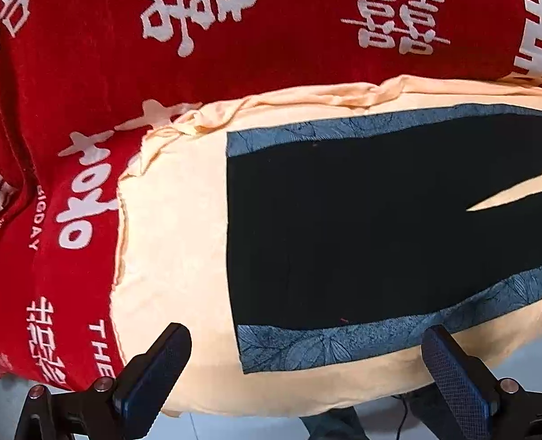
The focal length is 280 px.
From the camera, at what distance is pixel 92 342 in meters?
0.387

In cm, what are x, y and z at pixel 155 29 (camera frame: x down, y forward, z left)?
(-31.4, 34.5, 19.7)

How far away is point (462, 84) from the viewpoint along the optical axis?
1.382 ft

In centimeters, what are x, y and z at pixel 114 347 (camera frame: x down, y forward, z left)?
(20.3, 37.5, 27.0)

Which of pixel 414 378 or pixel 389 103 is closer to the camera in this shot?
pixel 414 378

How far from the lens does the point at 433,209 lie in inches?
13.47

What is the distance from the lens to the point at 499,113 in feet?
1.228

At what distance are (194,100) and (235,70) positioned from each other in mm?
98

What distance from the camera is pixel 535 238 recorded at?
0.917 ft

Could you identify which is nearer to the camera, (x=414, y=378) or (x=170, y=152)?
(x=414, y=378)

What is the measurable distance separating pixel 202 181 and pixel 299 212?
170mm

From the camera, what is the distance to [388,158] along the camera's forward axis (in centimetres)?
39.5

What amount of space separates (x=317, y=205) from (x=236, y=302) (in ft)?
0.557

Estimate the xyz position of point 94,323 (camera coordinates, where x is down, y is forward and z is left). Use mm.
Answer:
(172, 394, 322)

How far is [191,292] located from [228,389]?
0.481 ft

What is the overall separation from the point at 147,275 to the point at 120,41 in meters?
0.399

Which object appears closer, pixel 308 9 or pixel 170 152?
pixel 308 9

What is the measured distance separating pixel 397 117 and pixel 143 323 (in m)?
0.537

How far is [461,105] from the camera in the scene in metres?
0.399

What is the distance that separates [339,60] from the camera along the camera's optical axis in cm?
42.6

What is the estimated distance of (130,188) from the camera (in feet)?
1.538
